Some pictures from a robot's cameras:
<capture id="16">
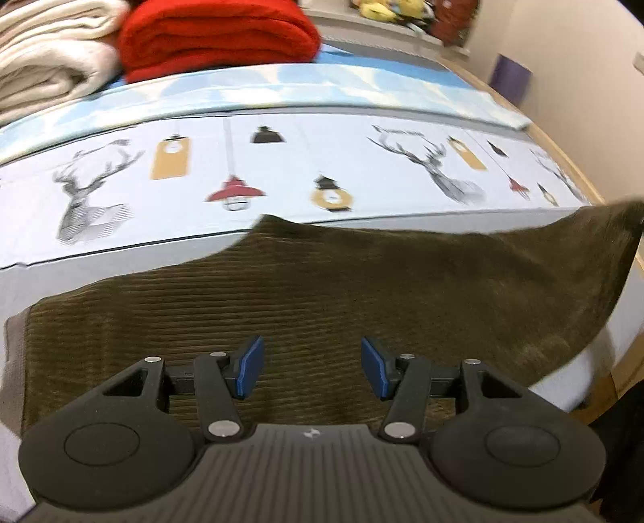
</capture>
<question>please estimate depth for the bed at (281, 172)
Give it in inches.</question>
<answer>That's 17.2 in.</answer>
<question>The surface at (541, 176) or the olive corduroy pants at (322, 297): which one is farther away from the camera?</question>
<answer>the surface at (541, 176)</answer>
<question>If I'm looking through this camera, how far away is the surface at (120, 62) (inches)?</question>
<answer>The camera is 22.0 in from the surface at (120, 62).</answer>
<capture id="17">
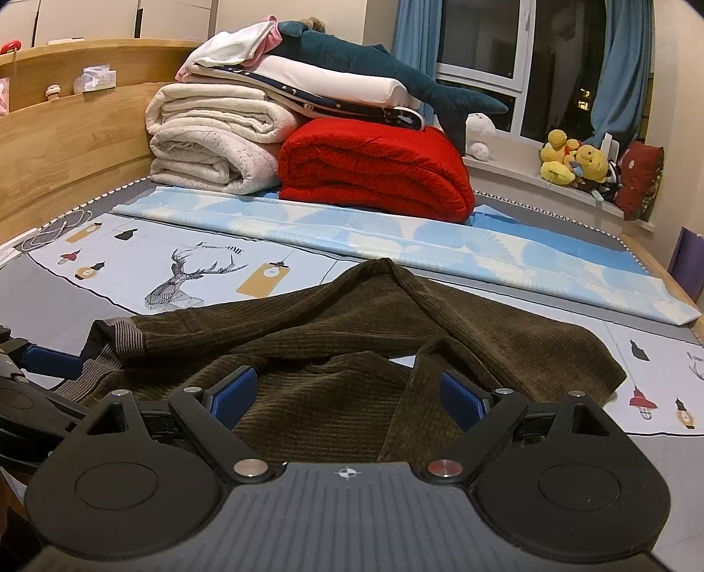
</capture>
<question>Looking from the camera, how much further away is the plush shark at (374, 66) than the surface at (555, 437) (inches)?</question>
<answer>By about 32.1 in.</answer>
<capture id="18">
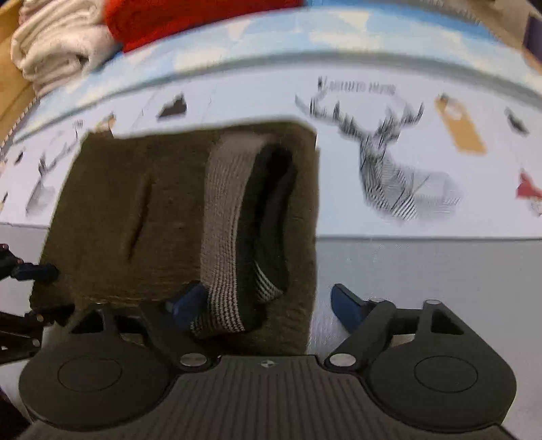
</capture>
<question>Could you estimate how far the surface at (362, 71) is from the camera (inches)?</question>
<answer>Depth: 13.8 in.</answer>
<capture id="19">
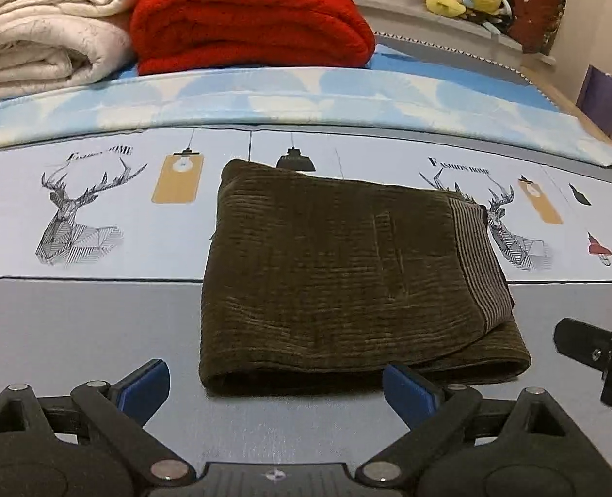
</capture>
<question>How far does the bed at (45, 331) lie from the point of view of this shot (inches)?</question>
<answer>11.7 in from the camera.</answer>
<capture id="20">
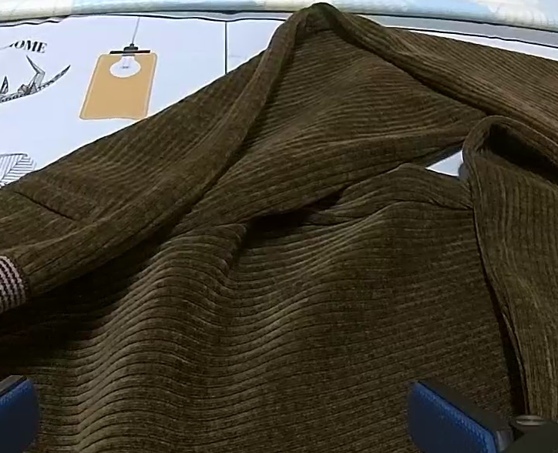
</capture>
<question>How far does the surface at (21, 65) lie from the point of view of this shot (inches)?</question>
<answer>Somewhere near 20.7 in.</answer>
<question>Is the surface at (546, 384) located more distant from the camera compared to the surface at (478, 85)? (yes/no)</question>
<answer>No.</answer>
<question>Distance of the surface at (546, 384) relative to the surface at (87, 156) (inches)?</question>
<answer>roughly 13.6 in</answer>
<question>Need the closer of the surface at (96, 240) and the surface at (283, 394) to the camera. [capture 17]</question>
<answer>The surface at (283, 394) is nearer.</answer>
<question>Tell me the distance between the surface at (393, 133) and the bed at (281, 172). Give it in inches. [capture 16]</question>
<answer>The distance is about 11.8 in.</answer>
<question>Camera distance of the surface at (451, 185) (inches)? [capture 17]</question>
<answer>30.9 in, roughly.</answer>
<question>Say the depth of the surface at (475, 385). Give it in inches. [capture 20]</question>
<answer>Roughly 11.7 in.</answer>
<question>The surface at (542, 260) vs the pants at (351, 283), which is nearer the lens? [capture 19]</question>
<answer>The closer one is the pants at (351, 283).</answer>
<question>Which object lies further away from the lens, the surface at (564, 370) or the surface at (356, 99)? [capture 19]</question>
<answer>The surface at (356, 99).</answer>
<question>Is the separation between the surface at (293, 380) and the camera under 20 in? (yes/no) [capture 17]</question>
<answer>Yes.</answer>
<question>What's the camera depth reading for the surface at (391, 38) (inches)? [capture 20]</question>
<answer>It's 20.5 in away.</answer>
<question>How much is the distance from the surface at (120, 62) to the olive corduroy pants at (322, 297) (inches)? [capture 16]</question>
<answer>That's roughly 34.4 in.</answer>
